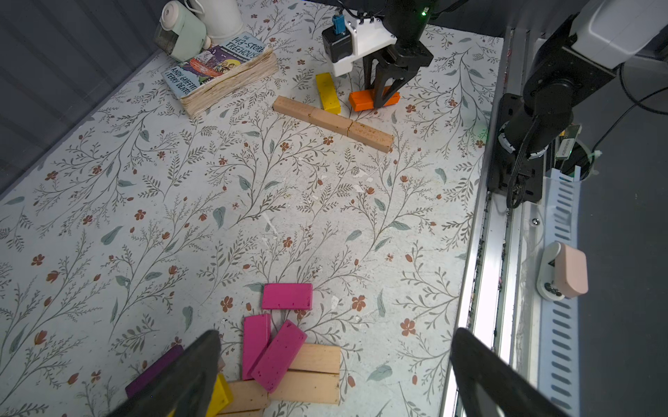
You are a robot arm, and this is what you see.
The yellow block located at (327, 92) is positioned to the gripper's left.
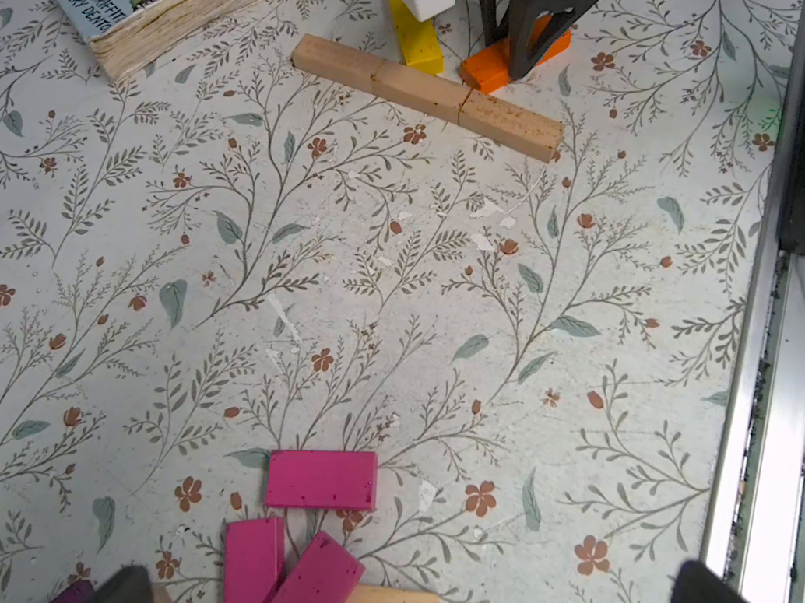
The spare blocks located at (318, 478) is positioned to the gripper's left.
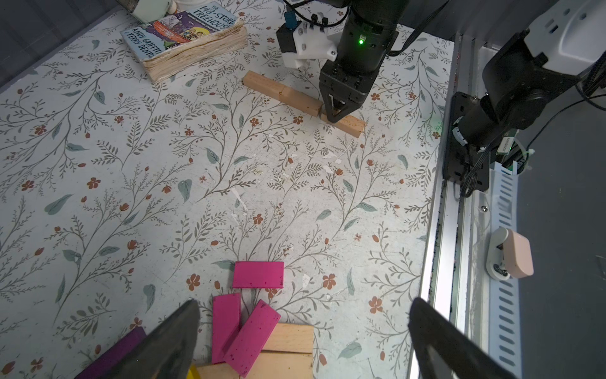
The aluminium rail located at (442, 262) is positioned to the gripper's right.
